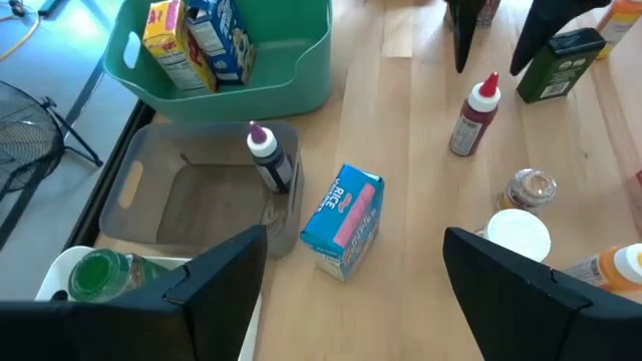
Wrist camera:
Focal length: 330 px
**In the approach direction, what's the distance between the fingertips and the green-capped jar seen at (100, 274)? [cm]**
About 12.7 centimetres along the axis.

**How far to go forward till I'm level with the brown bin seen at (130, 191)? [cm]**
Around 24.5 centimetres to go.

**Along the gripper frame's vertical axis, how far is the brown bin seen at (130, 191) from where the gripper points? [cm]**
The TCP, moving up or down in the tool frame to center on the brown bin seen at (130, 191), needs to go 7.8 centimetres down.

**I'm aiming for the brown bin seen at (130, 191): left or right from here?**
My answer: left.

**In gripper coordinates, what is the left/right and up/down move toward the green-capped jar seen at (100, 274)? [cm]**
It's 19.5 centimetres left and 10.6 centimetres down in the gripper's frame.

